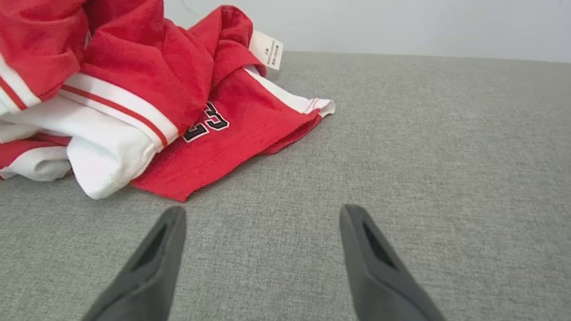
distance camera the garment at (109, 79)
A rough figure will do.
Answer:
227 millimetres
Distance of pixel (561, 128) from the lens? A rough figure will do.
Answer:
272 millimetres
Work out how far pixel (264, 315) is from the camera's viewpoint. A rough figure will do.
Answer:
163 millimetres
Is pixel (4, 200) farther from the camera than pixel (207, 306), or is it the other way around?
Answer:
Pixel (4, 200)
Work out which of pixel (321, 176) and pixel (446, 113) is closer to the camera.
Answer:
Pixel (321, 176)
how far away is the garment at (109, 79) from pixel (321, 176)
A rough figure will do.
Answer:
139 millimetres
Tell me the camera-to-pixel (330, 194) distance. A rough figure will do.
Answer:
219 millimetres
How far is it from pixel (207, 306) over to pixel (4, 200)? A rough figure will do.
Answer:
159 millimetres
